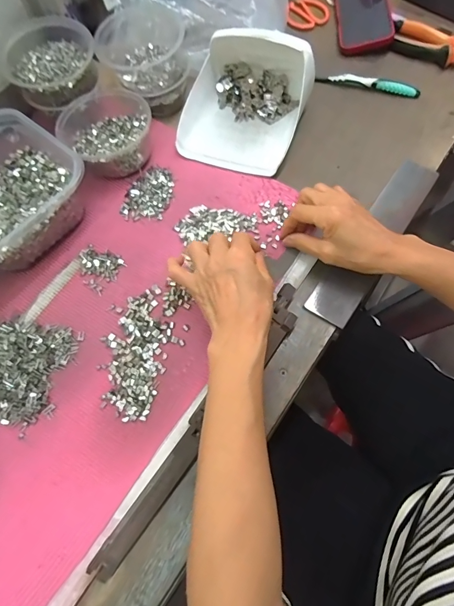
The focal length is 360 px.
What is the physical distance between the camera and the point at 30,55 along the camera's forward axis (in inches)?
18.84

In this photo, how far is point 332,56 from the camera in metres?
0.539

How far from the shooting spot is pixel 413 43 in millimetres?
513

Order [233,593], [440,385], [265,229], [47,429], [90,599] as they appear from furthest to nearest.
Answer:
[440,385], [265,229], [47,429], [90,599], [233,593]

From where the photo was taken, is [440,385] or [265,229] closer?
[265,229]

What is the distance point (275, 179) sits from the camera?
1.492 feet

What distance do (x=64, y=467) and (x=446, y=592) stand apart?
1.075 ft

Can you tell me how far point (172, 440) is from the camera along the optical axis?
359 mm

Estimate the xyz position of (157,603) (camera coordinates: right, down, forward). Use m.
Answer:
(-0.058, 0.256, 0.326)

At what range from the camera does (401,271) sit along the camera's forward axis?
1.150 ft

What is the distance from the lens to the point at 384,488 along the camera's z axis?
48.6cm

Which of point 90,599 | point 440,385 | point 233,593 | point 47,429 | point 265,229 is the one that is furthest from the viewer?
point 440,385

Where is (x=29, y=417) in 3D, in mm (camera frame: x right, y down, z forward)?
(-195, 113, 383)

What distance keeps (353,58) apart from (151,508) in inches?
25.57

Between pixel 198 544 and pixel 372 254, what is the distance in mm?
285

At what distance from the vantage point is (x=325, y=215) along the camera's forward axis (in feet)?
1.161

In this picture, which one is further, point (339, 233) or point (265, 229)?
point (265, 229)

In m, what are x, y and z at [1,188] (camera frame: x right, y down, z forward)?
(-0.284, -0.146, 0.475)

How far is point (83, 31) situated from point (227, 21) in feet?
0.699

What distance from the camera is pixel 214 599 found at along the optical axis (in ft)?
0.821

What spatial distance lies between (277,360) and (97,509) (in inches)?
8.57

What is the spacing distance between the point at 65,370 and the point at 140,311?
96 mm

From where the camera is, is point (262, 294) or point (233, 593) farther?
point (262, 294)
